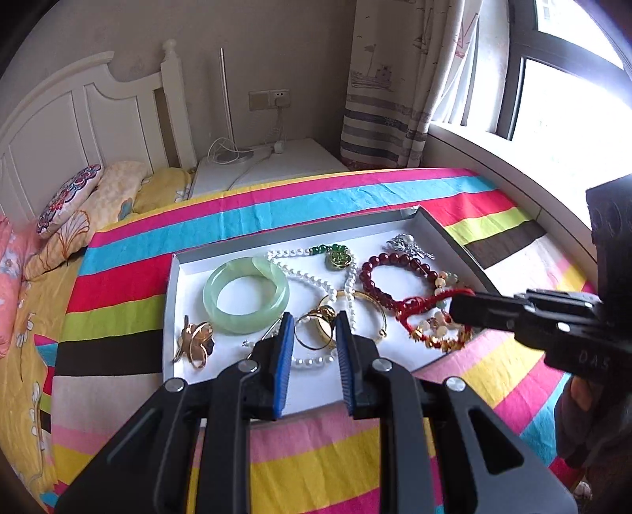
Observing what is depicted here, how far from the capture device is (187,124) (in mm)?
755

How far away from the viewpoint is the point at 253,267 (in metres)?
0.227

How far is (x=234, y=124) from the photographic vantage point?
862 mm

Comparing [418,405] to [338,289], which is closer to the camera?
[418,405]

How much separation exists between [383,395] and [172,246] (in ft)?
0.968

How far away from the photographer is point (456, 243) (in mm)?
232

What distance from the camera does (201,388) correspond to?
0.069 metres

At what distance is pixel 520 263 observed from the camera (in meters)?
0.254

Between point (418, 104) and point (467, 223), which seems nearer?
point (467, 223)

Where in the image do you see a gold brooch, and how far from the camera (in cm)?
(195, 344), 16.8 cm

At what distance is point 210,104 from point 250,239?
879mm

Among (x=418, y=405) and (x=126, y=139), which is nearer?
(x=418, y=405)

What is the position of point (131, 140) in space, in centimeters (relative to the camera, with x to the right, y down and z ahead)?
(-75.5, -48.9, 69.7)

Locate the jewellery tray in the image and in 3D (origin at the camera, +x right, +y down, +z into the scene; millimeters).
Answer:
(175,301), at (-126, 37, 192)

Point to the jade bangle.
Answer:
(245, 295)

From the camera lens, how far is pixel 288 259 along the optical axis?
0.253 m

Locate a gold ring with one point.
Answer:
(316, 328)

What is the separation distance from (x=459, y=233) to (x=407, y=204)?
9.1 cm

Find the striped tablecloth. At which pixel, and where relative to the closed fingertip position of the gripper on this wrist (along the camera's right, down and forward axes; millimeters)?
(316, 455), offset (1, 97, -5)

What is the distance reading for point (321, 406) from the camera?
0.126 m

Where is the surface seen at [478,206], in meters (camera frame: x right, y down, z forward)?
(0.286, -0.094, 0.351)

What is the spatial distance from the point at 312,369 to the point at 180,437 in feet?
0.433
